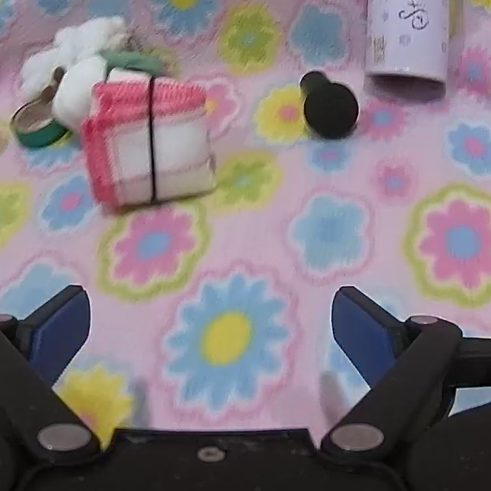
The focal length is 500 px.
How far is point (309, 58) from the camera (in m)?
0.387
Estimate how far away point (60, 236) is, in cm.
31.2
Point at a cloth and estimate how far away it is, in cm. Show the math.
Location: (143, 131)
Edge pixels: (83, 145), (207, 134)
Apparent size = √((207 − 83)² + (145 − 134)²) = 124 px
Actual size ≈ 7.4 cm
Depth = focal length × actual size / apparent size = 500 × 7.4 / 124 = 29.8 cm
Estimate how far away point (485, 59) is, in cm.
31.2
